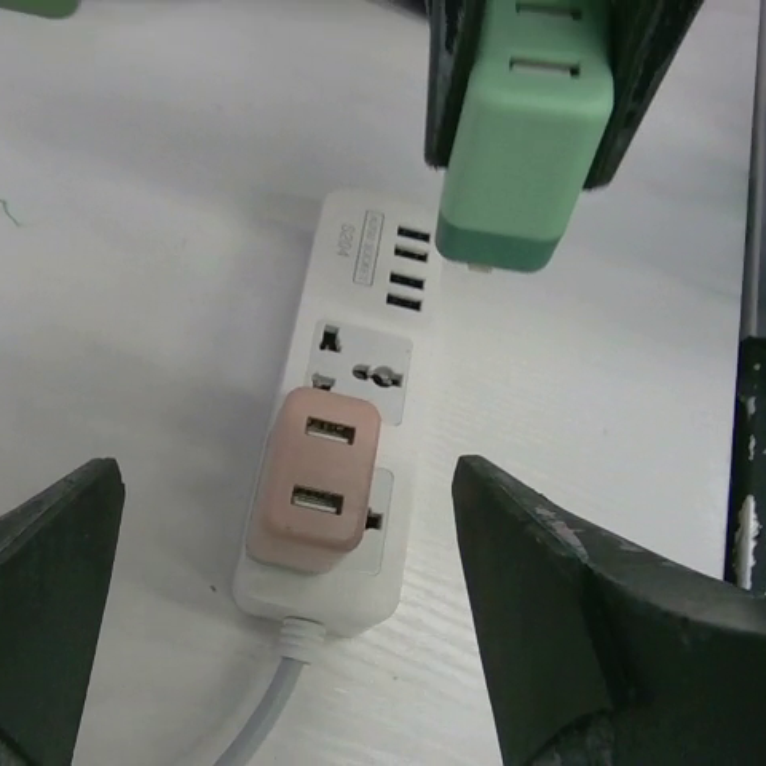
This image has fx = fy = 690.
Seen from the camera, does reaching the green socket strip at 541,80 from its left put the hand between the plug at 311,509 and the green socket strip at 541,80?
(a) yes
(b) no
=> a
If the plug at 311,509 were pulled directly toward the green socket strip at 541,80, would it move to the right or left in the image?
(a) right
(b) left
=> a
